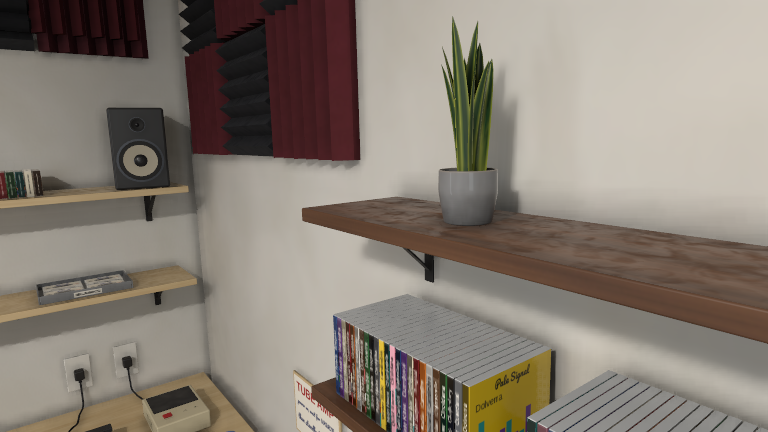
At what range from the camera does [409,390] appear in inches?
23.08

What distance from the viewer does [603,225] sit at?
1.727ft

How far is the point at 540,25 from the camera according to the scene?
0.568 meters

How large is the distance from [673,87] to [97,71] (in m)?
1.626

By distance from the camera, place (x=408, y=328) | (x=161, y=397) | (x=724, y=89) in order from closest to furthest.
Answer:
1. (x=724, y=89)
2. (x=408, y=328)
3. (x=161, y=397)

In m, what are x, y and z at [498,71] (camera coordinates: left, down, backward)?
(-0.146, -0.184, -0.623)

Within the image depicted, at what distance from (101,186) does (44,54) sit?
41.6 cm

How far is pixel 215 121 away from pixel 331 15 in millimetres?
674

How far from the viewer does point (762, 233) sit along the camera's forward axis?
1.380 ft

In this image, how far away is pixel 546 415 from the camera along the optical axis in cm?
44.8

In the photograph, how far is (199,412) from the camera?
1.456 meters

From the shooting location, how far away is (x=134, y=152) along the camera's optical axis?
4.734ft

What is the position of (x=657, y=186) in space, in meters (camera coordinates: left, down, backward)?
(-0.272, -0.029, -0.485)

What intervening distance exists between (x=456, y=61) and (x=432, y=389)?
1.191 ft

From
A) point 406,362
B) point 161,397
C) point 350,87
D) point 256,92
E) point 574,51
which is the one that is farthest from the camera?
point 161,397

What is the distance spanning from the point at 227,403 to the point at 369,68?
49.84 inches

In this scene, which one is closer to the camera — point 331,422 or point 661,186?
point 661,186

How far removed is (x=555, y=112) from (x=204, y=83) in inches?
44.94

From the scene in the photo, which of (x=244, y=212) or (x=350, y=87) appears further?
(x=244, y=212)

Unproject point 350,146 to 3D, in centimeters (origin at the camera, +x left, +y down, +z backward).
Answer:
(6.1, -12.6, -88.3)

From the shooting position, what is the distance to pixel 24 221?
57.79 inches

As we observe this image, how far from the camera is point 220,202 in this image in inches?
60.95

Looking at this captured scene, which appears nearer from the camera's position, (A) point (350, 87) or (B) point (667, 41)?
(B) point (667, 41)
